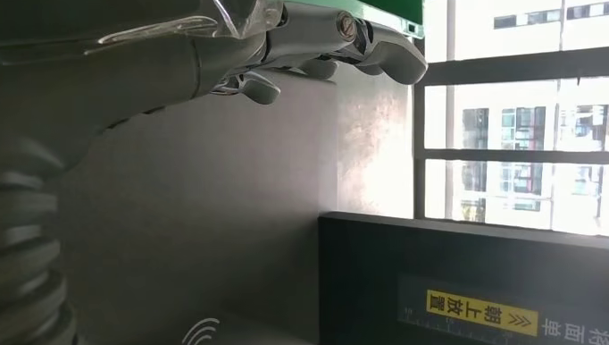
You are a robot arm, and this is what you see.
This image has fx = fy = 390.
Q1. what's the real distance the surface at (431, 248) to the surface at (556, 315)
(in centimeters)
A1. 10.8 cm

Q2. Estimate the camera's range to the surface at (431, 248). (in centimeters)
A2. 34.6 cm

Q3. The surface at (65, 206) to the surface at (436, 309), how far in centimeters?
A3. 30.3 cm

